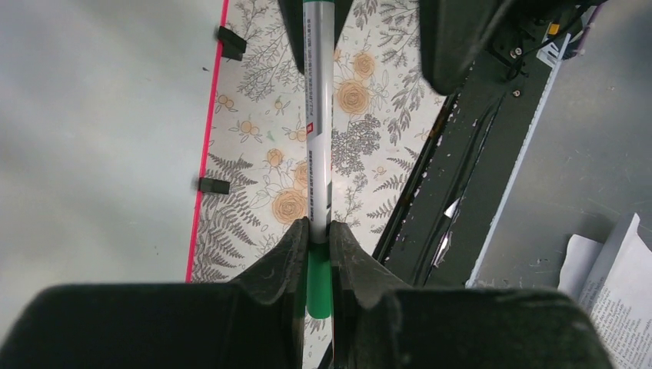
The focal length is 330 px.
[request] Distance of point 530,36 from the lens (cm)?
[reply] Approximately 44.8 cm
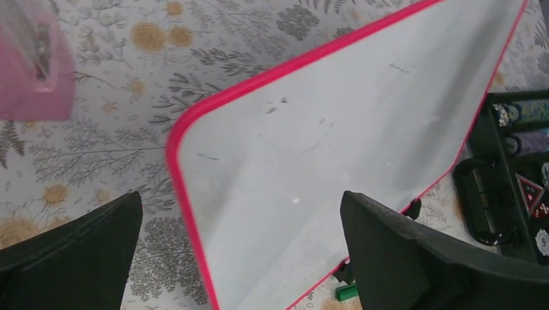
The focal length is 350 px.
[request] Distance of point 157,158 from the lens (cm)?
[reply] Approximately 39.1 cm
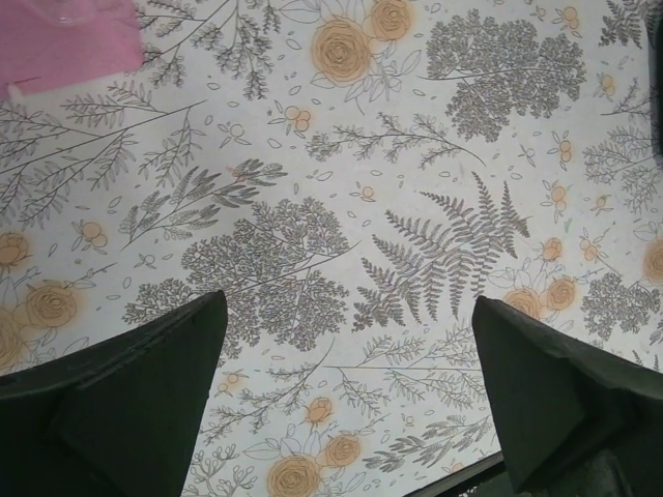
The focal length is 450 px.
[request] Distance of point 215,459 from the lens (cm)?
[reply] Approximately 31.3 cm
